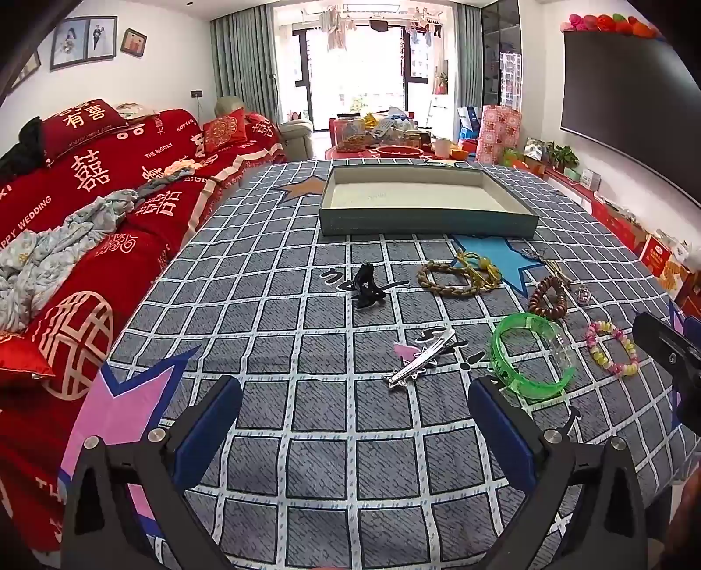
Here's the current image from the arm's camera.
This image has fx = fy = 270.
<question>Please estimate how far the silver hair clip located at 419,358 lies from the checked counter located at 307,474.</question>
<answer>I get 10.4 cm.</answer>
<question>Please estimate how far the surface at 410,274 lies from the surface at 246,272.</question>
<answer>I get 17.2 cm.</answer>
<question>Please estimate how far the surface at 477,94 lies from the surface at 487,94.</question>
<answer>I get 17.4 cm.</answer>
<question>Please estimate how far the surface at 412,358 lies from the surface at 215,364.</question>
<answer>I get 14.8 cm.</answer>
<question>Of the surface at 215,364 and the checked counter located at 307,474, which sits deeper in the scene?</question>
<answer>It would be the surface at 215,364.</answer>
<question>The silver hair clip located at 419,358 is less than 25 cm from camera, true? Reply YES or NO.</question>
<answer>YES.</answer>
